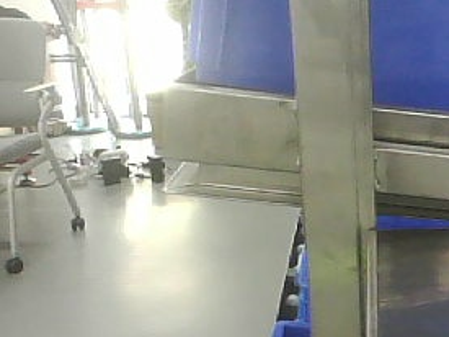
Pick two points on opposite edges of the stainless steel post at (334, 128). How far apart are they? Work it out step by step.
Real size ≈ 6.1 cm
Edges: (298, 131), (370, 127)
Size in pixels = √((370 − 298)² + (131 − 127)²) = 72 px
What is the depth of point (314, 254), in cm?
69.7
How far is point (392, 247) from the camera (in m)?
0.71
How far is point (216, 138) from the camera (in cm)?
73.0
